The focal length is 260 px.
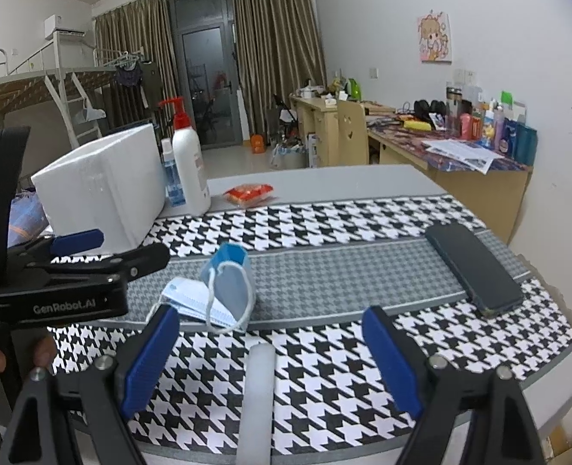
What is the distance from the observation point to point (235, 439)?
141 mm

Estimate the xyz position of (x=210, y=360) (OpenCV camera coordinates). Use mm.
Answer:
(-63, 110, 199)

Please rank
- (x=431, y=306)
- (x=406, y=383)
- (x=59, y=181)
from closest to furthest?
(x=406, y=383) < (x=431, y=306) < (x=59, y=181)

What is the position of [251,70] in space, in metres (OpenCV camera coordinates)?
(-0.451, -2.242, 3.128)

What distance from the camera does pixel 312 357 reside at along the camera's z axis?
0.655 feet

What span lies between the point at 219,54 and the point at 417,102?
3.24 meters

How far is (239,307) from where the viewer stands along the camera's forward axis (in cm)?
20.0

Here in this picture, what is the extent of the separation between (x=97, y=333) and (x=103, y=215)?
0.552 ft

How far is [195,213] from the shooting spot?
414mm

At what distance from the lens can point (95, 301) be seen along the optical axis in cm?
10.1

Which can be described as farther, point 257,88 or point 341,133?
point 257,88

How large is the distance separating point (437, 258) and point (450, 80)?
1280mm

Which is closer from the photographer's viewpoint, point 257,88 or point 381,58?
point 381,58

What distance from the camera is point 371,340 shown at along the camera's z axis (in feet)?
0.34

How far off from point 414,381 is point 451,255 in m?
0.26

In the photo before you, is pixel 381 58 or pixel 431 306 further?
pixel 381 58

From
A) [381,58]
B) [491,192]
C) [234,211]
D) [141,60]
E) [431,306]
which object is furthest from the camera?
[141,60]

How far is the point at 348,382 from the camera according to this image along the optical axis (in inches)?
6.95

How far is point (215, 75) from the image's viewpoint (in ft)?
10.72

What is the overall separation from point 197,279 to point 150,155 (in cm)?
25.3

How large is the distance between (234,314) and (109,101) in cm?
433.0

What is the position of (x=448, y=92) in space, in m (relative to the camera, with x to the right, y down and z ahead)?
(0.704, -0.596, 0.845)

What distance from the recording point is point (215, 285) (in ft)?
0.59
